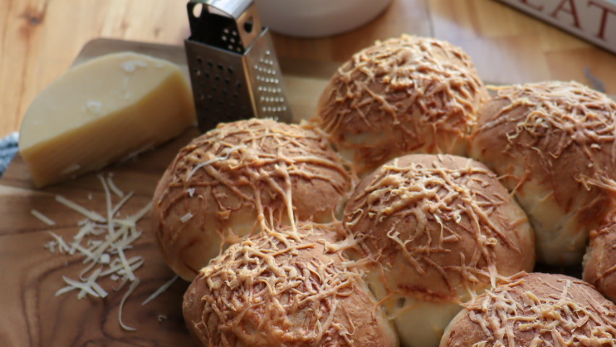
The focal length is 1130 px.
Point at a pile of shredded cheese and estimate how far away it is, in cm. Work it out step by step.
Pixel: (103, 247)
Endpoints: (98, 175), (126, 330)
Size in the image = √((126 − 98)² + (330 − 175)²) = 158 px
Actual size ≈ 7.6 cm
Depth = focal length × actual size ÷ size in the image = 1130 × 7.6 ÷ 158 = 54.4 cm
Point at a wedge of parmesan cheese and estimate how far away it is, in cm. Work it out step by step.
Pixel: (103, 114)
Endpoints: (20, 152), (186, 80)
Size in the image = √((186 − 20)² + (152 − 80)²) = 181 px
Actual size ≈ 9.1 cm
Depth = focal length × actual size ÷ size in the image = 1130 × 9.1 ÷ 181 = 56.8 cm
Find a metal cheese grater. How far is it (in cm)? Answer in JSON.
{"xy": [231, 59], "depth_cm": 54.1}
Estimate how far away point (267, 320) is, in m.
0.459
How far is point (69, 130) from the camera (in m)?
0.553
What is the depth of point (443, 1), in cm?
67.1
